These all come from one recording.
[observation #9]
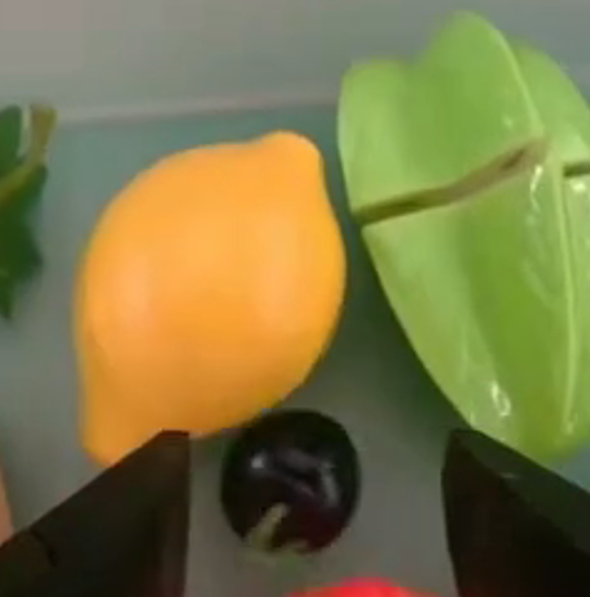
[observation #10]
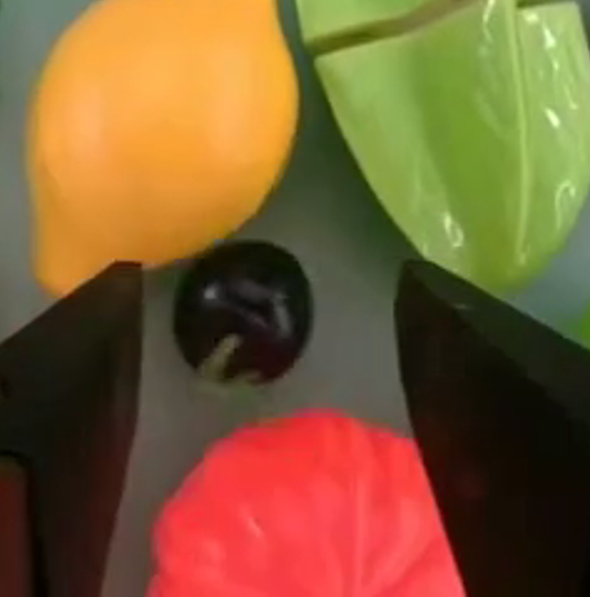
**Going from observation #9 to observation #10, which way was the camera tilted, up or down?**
down

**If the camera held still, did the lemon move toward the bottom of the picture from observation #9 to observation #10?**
no

